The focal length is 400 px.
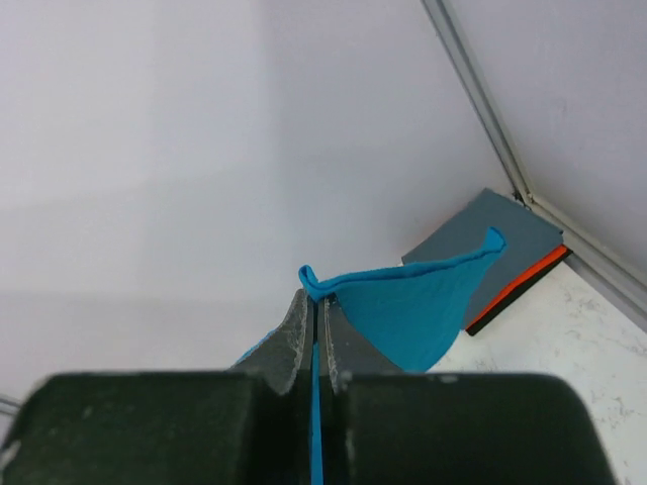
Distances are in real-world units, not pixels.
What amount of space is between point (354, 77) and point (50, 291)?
0.704 metres

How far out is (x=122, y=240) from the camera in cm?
73.8

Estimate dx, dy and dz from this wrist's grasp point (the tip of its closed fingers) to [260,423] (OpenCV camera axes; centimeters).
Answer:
(-0.4, -0.3, -11.1)

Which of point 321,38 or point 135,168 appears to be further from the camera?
point 135,168

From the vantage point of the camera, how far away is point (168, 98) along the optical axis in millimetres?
616

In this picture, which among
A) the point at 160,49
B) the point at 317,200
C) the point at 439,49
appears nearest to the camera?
the point at 160,49

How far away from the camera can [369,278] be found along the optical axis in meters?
0.149

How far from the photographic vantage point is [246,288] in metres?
0.863

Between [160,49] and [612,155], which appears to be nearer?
[612,155]

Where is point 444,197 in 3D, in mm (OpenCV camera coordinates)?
(259, -97, 833)

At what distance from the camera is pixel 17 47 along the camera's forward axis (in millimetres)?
543

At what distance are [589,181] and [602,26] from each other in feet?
0.885

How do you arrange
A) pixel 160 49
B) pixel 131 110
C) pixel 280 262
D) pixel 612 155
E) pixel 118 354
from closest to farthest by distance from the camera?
pixel 612 155 < pixel 160 49 < pixel 131 110 < pixel 280 262 < pixel 118 354

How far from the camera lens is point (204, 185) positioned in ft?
2.329

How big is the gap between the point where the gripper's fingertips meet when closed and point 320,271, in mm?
731

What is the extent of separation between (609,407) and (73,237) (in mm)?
889

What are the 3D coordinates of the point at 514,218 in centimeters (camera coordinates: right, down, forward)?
(35.8, -4.6, 73.1)

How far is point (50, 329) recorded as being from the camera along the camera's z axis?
0.819 m

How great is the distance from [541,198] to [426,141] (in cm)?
27.6

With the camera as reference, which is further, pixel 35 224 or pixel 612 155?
pixel 35 224

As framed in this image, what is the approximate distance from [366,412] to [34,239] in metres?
0.845

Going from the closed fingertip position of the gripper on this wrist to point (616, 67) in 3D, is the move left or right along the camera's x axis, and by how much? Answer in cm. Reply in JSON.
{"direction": "right", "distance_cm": 28.8}

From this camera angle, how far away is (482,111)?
28.31 inches

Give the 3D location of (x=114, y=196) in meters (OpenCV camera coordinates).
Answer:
(-0.362, -0.082, 0.687)

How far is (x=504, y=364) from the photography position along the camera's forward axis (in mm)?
638

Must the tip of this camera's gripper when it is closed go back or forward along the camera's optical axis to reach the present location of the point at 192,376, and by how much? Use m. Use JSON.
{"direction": "back", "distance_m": 0.115}

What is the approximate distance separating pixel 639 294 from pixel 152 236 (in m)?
0.815
